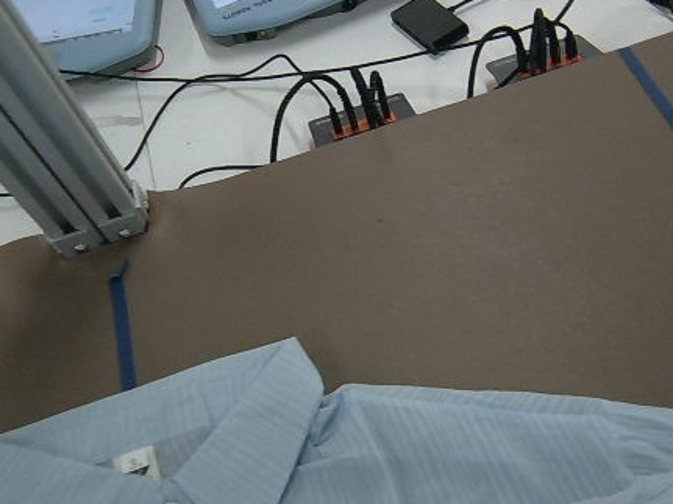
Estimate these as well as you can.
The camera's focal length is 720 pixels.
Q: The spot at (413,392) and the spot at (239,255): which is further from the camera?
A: spot at (239,255)
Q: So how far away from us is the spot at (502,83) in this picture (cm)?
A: 63.1
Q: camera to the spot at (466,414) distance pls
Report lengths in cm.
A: 40.9
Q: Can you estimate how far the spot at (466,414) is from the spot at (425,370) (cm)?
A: 3.6
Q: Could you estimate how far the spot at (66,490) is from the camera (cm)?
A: 42.5
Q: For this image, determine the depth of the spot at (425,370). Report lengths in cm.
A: 42.8
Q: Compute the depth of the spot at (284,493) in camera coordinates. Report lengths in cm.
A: 40.7
